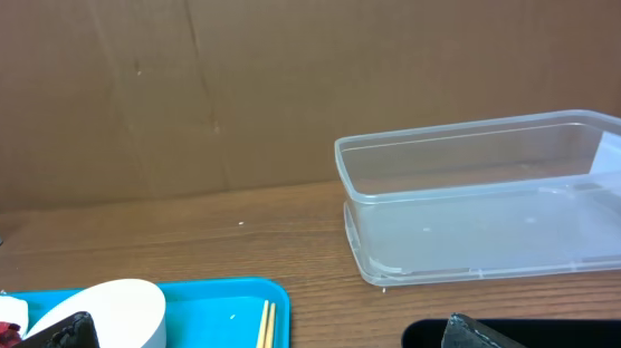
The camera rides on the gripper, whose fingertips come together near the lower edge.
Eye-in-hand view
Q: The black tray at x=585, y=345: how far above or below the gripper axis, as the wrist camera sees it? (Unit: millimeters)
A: 123 down
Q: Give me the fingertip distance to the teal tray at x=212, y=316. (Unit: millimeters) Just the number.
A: 287
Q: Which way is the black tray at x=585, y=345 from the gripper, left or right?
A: right
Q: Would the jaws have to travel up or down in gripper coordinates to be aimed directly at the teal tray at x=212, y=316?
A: down
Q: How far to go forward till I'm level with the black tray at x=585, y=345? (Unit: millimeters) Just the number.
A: 114
